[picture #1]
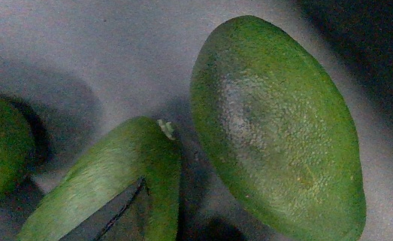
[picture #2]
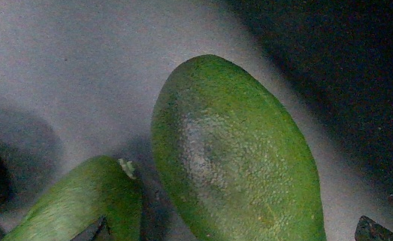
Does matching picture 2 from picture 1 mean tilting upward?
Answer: yes
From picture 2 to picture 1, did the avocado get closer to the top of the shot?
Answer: yes
